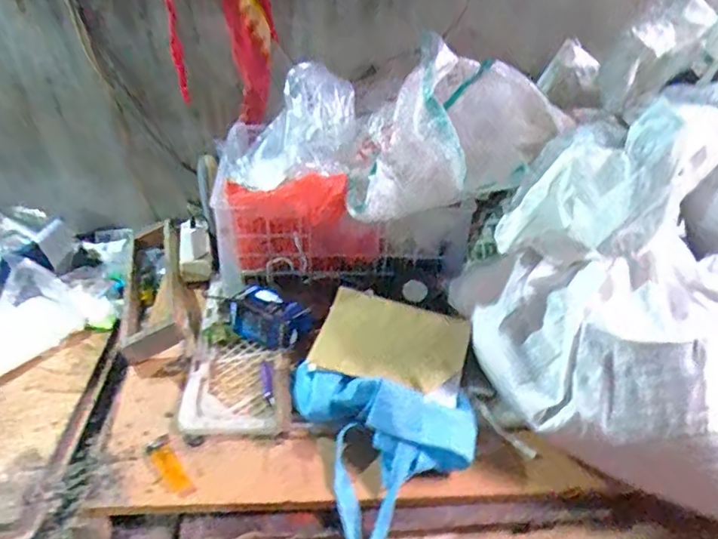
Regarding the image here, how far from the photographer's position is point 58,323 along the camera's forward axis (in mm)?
943

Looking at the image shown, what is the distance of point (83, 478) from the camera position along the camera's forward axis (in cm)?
69.3

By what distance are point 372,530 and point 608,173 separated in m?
0.493

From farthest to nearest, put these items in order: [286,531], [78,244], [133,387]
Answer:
[78,244] > [133,387] > [286,531]

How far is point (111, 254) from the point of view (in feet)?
3.799

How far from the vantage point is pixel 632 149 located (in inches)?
29.44

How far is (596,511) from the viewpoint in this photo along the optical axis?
68.9 centimetres

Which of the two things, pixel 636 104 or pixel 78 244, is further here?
pixel 78 244

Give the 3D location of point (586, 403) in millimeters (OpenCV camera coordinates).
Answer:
(265, 156, 662)

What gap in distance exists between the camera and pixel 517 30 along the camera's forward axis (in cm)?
105.6

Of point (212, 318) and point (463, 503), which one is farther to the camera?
point (212, 318)

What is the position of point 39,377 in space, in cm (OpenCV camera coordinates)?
(-46.6, 15.8, 82.9)

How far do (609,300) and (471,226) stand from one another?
281mm

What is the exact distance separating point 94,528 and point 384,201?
0.537m

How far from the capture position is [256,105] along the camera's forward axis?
1061mm

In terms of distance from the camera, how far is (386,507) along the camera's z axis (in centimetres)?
66.9

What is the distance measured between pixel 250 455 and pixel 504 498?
31.8cm

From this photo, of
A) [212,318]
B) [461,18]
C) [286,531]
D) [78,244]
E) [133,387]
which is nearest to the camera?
[286,531]

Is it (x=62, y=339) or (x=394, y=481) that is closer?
(x=394, y=481)

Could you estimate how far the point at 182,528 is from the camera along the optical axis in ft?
2.154

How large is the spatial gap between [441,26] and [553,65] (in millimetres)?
224

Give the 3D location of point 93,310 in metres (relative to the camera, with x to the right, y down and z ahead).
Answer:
(-0.450, 0.070, 0.961)

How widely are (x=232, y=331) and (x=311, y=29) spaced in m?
0.545
